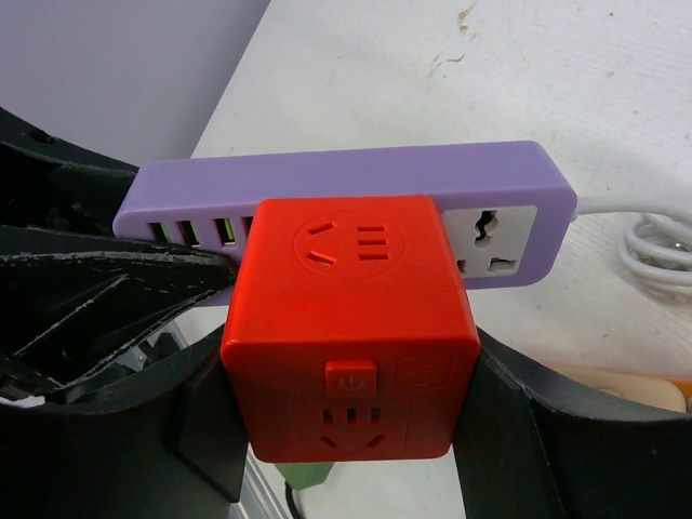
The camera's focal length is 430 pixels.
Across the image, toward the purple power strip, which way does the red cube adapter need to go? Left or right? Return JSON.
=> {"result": "left"}
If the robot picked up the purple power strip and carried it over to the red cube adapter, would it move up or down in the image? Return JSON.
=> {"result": "down"}
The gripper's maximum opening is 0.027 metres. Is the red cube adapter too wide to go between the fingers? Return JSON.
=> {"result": true}
